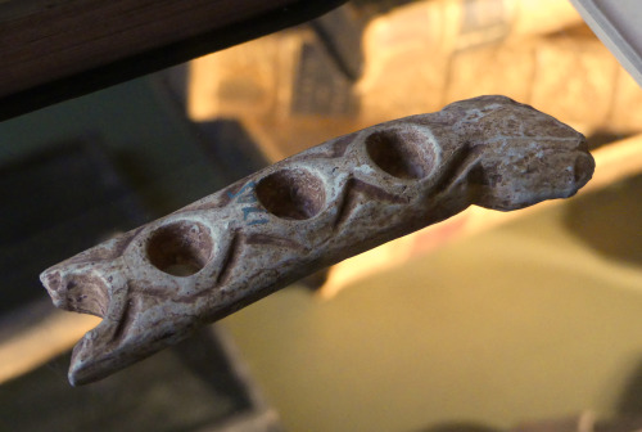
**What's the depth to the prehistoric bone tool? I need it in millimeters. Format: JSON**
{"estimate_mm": 248}

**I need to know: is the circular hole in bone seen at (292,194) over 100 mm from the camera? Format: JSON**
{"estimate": true}

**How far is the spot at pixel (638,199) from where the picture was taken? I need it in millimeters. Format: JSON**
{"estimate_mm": 279}

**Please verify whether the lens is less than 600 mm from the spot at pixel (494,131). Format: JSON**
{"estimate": true}

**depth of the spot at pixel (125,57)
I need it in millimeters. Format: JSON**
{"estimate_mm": 302}

